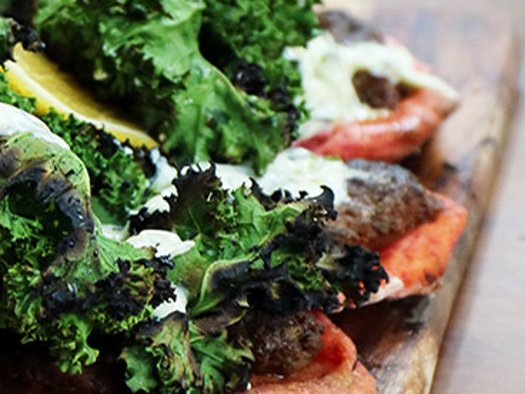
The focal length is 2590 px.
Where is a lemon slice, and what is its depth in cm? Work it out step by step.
Pixel: (66, 96)
Endpoints: (7, 60), (156, 146)
Apparent size = sqrt((156 - 7)^2 + (146 - 60)^2) = 172 px
Actual size ≈ 4.7 cm
Depth = focal length * actual size / apparent size = 2590 * 4.7 / 172 = 70.8 cm
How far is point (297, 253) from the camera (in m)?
0.653
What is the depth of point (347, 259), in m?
0.669
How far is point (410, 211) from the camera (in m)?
0.724
